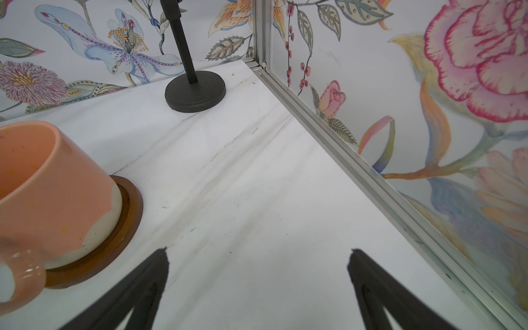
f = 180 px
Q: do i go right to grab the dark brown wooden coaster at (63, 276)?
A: Nope
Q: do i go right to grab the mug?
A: Nope
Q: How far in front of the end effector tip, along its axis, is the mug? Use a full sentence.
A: Along where the gripper points, the separation between its tips and the mug is 4.3 centimetres.
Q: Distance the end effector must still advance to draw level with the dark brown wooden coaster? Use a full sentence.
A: Depth-wise, along the approach, the dark brown wooden coaster lies in front of the fingers by 4.0 centimetres.
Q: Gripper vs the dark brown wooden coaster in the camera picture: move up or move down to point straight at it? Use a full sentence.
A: For the fingers to point right at the dark brown wooden coaster, the wrist-cam view says move down.
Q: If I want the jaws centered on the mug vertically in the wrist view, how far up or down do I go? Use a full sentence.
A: In the gripper frame, the vertical correction needed to align with the mug is 0.2 centimetres up.
